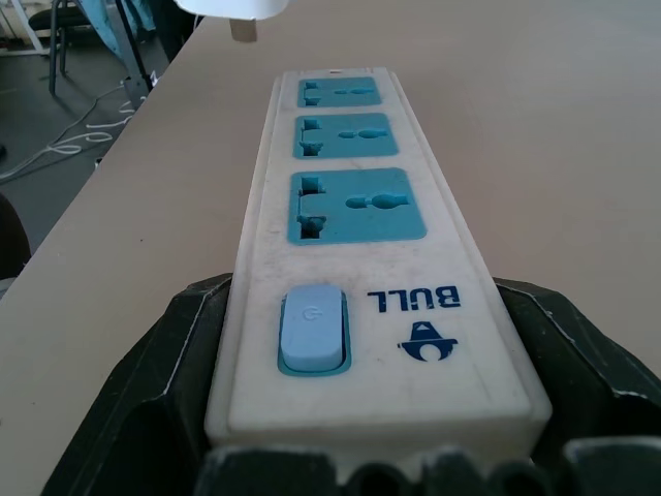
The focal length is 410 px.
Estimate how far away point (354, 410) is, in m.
0.07
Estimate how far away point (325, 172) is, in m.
0.12
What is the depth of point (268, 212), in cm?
10.5
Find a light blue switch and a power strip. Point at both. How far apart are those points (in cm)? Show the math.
Light blue switch: pixel (311, 335), depth ~ 7.1 cm
Power strip: pixel (373, 348), depth ~ 7.3 cm
Difference across the image ~ 1.1 cm
Depth difference = 7.3 - 7.1 = 0.2 cm
Straight-line distance = sqrt(difference across the image**2 + depth difference**2) = sqrt(1.1**2 + 0.2**2) = 1.1 cm
